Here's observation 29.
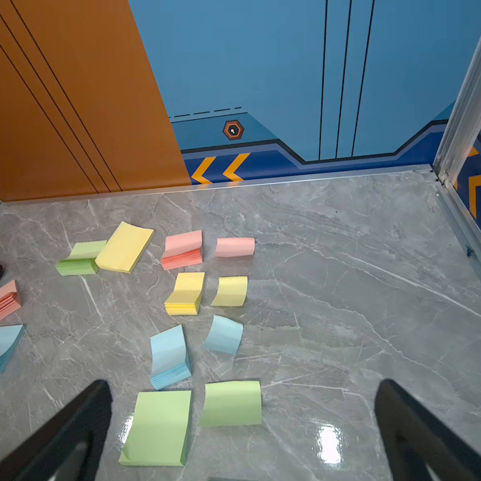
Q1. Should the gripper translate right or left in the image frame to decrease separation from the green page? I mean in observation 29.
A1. Left

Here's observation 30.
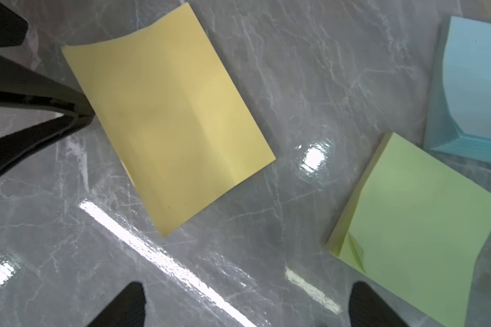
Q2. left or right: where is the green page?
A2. Right

